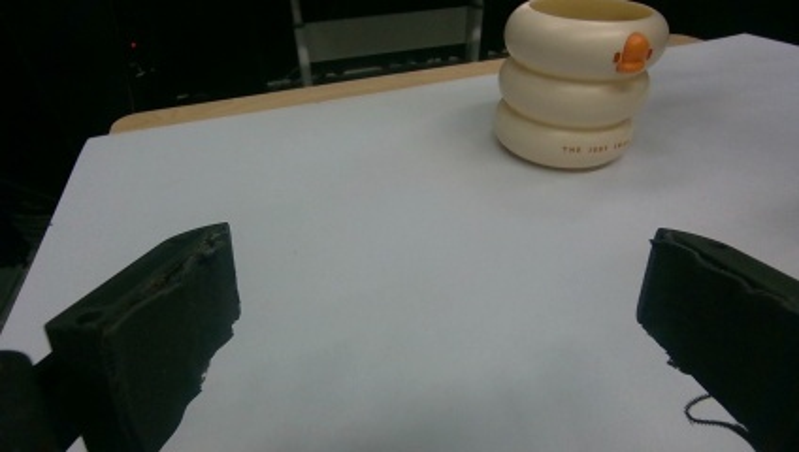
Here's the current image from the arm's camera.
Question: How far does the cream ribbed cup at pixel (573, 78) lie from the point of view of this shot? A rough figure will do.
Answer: It's about 25cm away.

